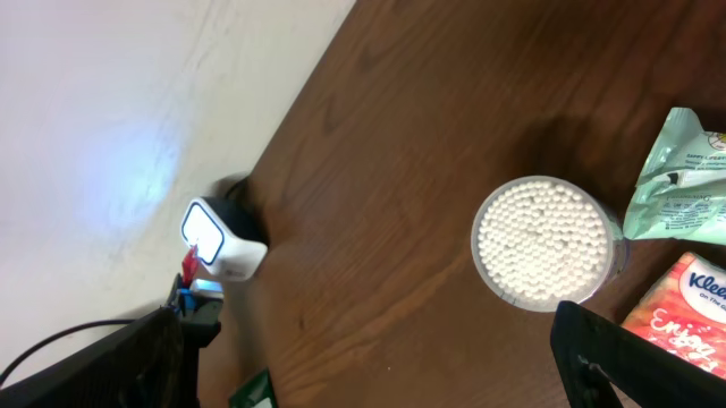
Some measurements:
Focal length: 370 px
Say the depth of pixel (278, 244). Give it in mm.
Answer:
545
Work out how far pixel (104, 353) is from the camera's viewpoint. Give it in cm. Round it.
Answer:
7
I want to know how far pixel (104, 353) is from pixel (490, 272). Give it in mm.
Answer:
215
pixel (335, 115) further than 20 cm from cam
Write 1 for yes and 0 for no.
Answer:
1
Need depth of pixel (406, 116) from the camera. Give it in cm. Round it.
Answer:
40
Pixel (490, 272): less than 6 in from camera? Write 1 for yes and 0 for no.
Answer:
0
